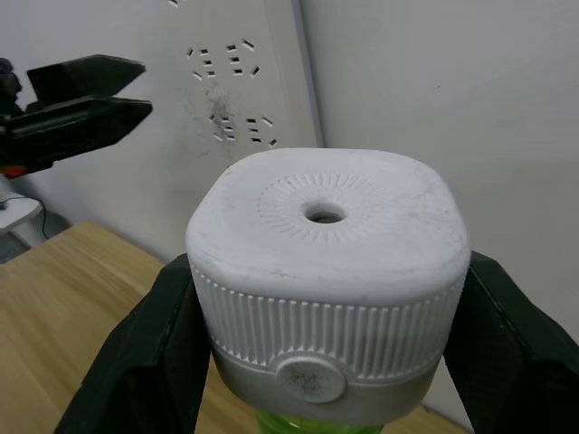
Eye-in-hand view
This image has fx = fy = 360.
* **more remote of pixel [396, 211] and pixel [512, 108]:** pixel [512, 108]
* **distance camera to pixel [318, 218]:** 0.08 m
* **camera proximity pixel [240, 337] vs pixel [41, 73]:** pixel [240, 337]
* **the mosquito repellent heater near [327, 271] camera distance:** 0.06 m
* **depth offset pixel [12, 272] relative to pixel [217, 348]:** 0.50 m
